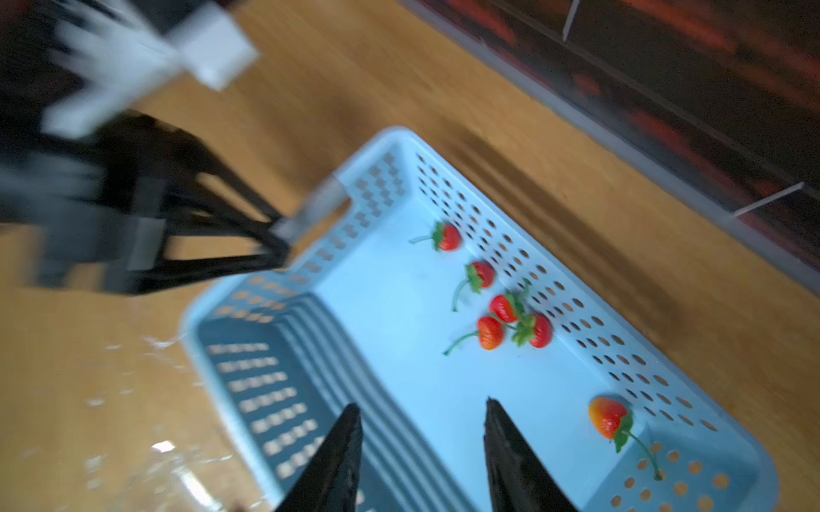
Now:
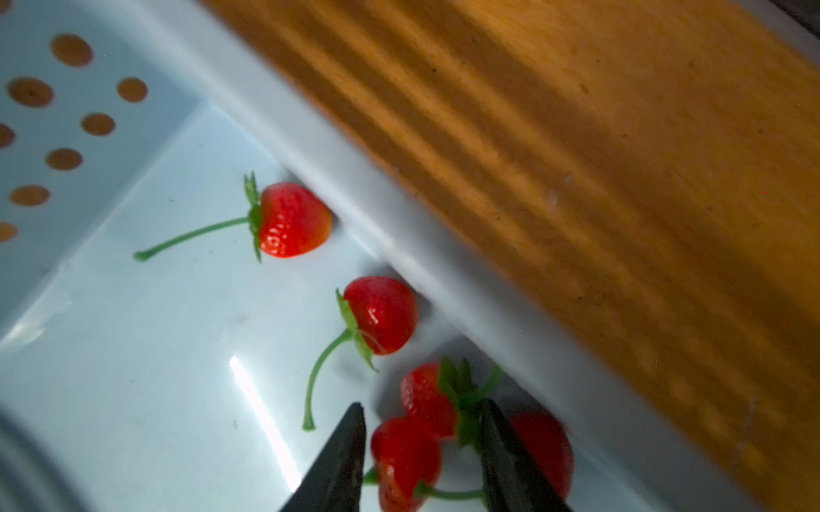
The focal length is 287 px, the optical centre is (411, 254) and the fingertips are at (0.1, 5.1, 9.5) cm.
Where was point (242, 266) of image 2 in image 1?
[427, 253]
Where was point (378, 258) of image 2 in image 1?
[478, 256]
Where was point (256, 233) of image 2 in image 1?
[436, 242]
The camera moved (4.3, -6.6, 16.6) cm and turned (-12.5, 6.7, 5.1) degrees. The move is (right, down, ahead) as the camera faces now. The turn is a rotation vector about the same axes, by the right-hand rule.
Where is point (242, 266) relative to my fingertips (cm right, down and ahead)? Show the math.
Same point in image 1: (427, 253)
Lens distortion: small
Corrected for the turn = (427, 253) rotated by (12.5, -6.7, -5.1) degrees = (390, 189)
Shift in x = 390 − 242 = 148 px
Pixels from centre = 390 − 411 = -21 px
Depth = (focal length × move right − pixels from centre × move ahead) ÷ shift = (287 × 4.3 − (-21) × 16.6) ÷ 148 = (1234.1 − (-348.6)) ÷ 148 = 1582.7 ÷ 148 = 10.7 cm
Right of the camera = (x − centre x) × depth ÷ focal length = (242 − 411) × 10.7 ÷ 287 = -6.3 cm
Down from the camera = (y − centre y) × depth ÷ focal length = (266 − 254) × 10.7 ÷ 287 = 0.4 cm
Offset = (right, down, depth) − fingertips = (-6.3, 0.4, 10.7) − (0.1, 5.1, 9.5) = (-6.4, -4.7, 1.2) cm
Between the fingers? no
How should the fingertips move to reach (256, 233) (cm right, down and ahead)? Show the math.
Same point in image 1: (436, 242)
Lens distortion: small
Corrected for the turn = (436, 242) rotated by (12.5, -6.7, -5.1) degrees = (399, 177)
Shift in x = 399 − 256 = 143 px
Pixels from centre = 399 − 411 = -12 px
Depth = (focal length × move right − pixels from centre × move ahead) ÷ shift = (287 × 4.3 − (-12) × 16.6) ÷ 143 = (1234.1 − (-199.2)) ÷ 143 = 1433.3 ÷ 143 = 10.0 cm
Right of the camera = (x − centre x) × depth ÷ focal length = (256 − 411) × 10.0 ÷ 287 = -5.4 cm
Down from the camera = (y − centre y) × depth ÷ focal length = (233 − 254) × 10.0 ÷ 287 = -0.7 cm
Offset = (right, down, depth) − fingertips = (-5.4, -0.7, 10.0) − (0.1, 5.1, 9.5) = (-5.5, -5.8, 0.5) cm
Between the fingers? no
